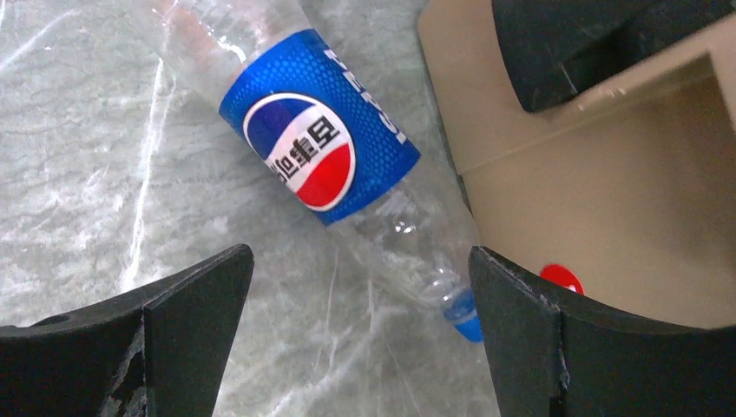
Tell me how far into the scene the blue Pepsi bottle near (321, 152) sits, measured from the camera. -> ~6.1 in
Given 6 in, is the point at (692, 120) nearer the camera than that? -> Yes
Let me know the depth of the point at (614, 131). -> ~4.5 in
